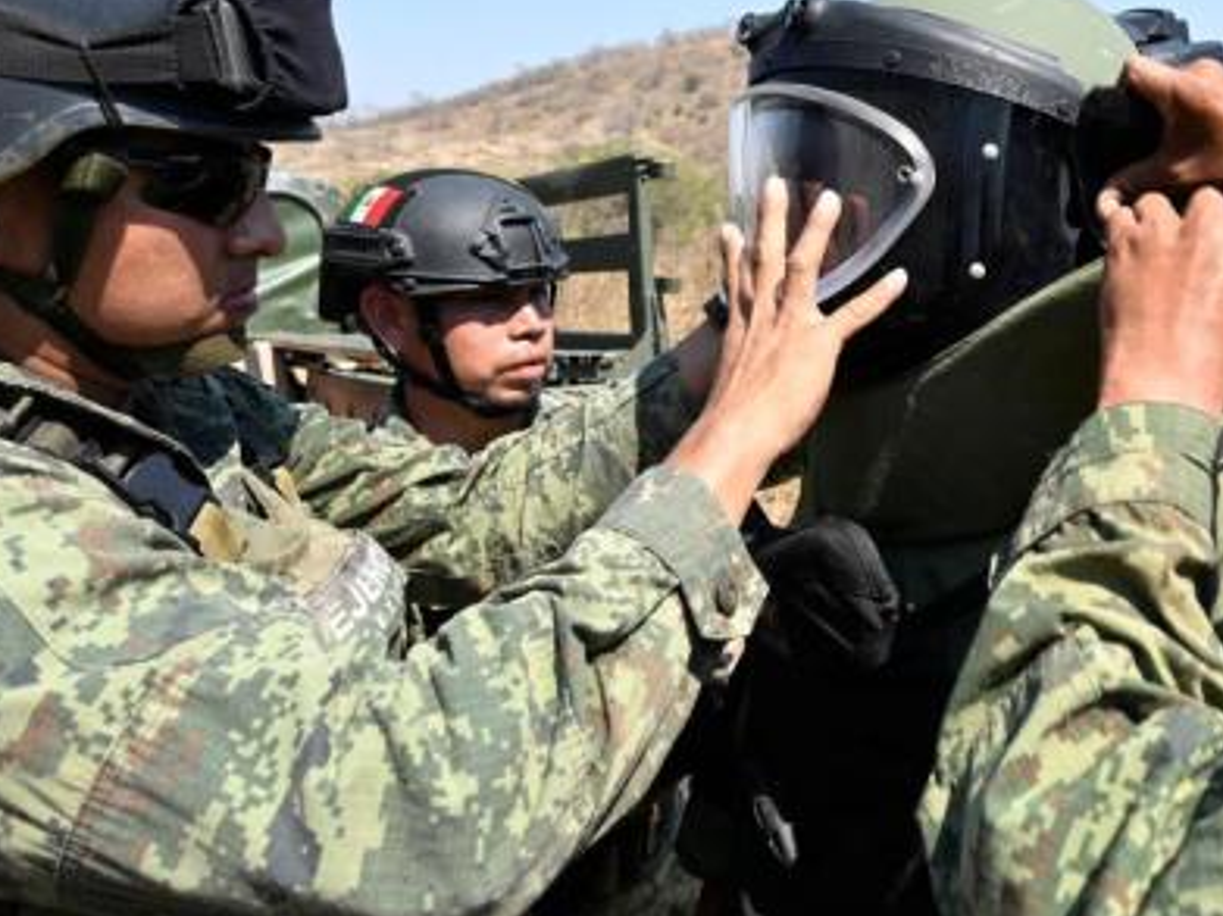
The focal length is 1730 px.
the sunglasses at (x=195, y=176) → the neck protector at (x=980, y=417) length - 40.2 cm
